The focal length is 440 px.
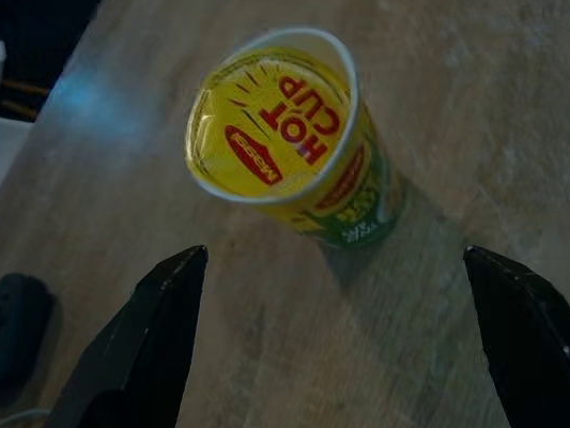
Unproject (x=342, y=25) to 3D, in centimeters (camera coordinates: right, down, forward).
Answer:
(4.2, -13.7, 31.1)

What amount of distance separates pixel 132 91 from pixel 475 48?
12.04 inches

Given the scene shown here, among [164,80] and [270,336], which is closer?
[270,336]

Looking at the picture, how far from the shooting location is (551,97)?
220mm

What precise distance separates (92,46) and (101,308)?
30.5cm

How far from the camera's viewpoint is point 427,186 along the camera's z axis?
238 millimetres

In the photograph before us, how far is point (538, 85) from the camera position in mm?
225

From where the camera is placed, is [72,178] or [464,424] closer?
[464,424]

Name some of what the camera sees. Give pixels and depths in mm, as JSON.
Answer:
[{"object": "cup", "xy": [287, 144], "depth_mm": 188}]

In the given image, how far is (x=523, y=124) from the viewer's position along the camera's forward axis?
0.731ft

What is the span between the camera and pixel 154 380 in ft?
0.248

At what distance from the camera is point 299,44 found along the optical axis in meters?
0.180

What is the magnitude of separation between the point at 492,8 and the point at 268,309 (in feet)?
0.739

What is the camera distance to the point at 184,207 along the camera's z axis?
1.067 feet

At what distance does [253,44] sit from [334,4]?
0.169 metres

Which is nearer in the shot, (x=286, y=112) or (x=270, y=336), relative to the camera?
(x=286, y=112)

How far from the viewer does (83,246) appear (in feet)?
1.221

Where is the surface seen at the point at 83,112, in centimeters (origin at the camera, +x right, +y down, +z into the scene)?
(-20.2, -10.2, 44.7)
